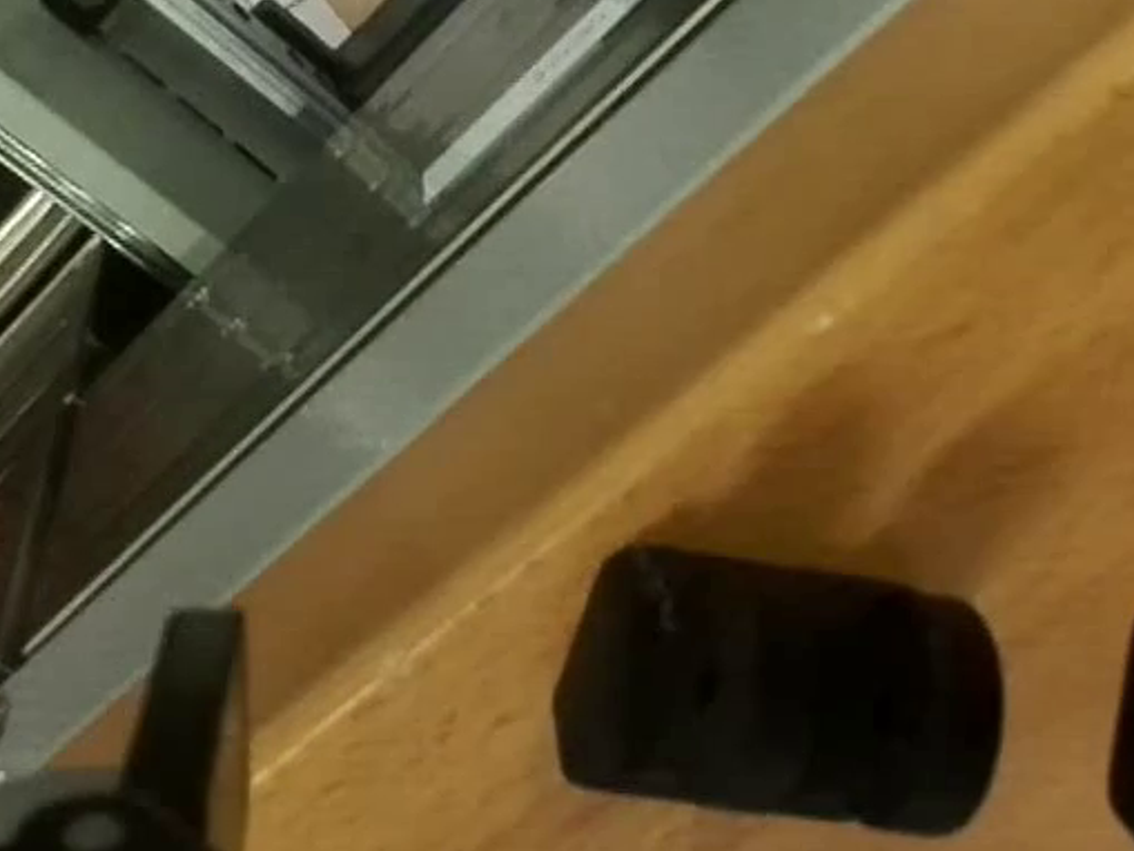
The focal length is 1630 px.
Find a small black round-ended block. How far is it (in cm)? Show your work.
Position in the image: (776, 691)
Edges: (569, 660), (1001, 723)
Span in pixels = sqrt((1001 - 569)^2 + (723 - 660)^2) = 437 px
Physical span ≈ 4.6 cm
Depth = focal length * physical span / span in pixels = 1630 * 4.6 / 437 = 17.2 cm
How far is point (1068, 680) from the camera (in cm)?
19.8
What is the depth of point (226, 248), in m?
0.368
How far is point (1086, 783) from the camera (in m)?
0.208
